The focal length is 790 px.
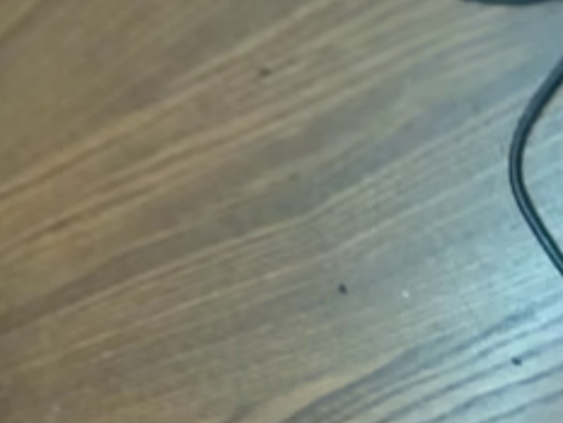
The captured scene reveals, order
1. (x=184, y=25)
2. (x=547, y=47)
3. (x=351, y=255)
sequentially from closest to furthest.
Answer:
(x=547, y=47)
(x=351, y=255)
(x=184, y=25)

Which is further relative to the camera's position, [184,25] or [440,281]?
[184,25]

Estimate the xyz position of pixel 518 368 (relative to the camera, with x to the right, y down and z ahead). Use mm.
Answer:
(89, 60, 304)

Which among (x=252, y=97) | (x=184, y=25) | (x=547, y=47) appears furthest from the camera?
(x=184, y=25)

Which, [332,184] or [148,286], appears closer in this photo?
[332,184]

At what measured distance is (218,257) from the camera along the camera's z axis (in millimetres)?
370

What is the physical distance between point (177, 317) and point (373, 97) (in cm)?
13.8

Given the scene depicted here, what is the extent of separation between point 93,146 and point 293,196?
124 mm

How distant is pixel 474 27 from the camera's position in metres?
0.331

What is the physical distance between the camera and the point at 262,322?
0.355m

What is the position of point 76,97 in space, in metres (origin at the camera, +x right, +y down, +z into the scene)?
(-0.114, -0.063, 0.425)

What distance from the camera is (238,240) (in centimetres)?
36.7

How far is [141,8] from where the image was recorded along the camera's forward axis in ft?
1.356

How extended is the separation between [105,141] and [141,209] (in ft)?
0.151

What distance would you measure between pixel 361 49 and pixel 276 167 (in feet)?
0.212

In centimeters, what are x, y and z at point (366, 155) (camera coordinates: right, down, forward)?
(3.5, -2.4, 34.4)

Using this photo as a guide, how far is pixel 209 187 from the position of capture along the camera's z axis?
14.87 inches

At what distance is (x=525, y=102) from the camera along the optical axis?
318 millimetres

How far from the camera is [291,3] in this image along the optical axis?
14.68 inches

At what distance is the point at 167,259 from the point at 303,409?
100 millimetres

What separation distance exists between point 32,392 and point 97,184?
11.7 cm

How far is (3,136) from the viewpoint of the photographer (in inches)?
17.56

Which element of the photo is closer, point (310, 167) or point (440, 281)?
point (440, 281)
